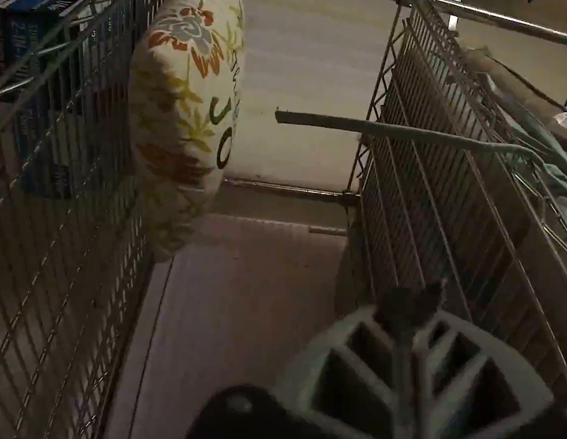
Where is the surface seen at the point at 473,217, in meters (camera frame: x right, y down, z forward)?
(0.179, 0.000, 0.457)

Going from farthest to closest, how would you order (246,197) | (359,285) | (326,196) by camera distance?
(246,197) > (326,196) > (359,285)

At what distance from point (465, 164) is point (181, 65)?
0.29 metres

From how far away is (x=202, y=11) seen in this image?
1.800 ft

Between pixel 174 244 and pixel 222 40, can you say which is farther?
pixel 174 244

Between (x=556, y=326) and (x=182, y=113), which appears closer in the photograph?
(x=556, y=326)

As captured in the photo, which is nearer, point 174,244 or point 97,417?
point 174,244

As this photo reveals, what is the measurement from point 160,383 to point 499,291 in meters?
0.63

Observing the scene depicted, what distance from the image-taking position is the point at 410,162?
0.67 meters

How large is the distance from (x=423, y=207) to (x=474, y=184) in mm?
138

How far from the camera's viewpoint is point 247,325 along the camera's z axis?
0.95 meters

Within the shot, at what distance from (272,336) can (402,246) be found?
14.70 inches

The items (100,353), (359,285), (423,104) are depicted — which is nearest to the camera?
(423,104)

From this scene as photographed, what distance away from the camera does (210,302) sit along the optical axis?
99.2 centimetres

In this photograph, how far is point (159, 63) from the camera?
459 millimetres

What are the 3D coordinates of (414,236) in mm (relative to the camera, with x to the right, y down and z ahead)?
(160, 23, 617)

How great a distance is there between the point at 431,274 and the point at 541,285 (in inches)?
8.73

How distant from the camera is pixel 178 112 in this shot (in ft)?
1.65

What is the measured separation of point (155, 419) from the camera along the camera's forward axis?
2.638 feet

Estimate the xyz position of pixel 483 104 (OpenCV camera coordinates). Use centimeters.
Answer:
(18.5, -10.9, 43.7)

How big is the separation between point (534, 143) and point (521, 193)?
0.07 m

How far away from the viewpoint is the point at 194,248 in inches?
43.14

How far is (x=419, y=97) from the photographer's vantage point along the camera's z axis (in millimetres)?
655
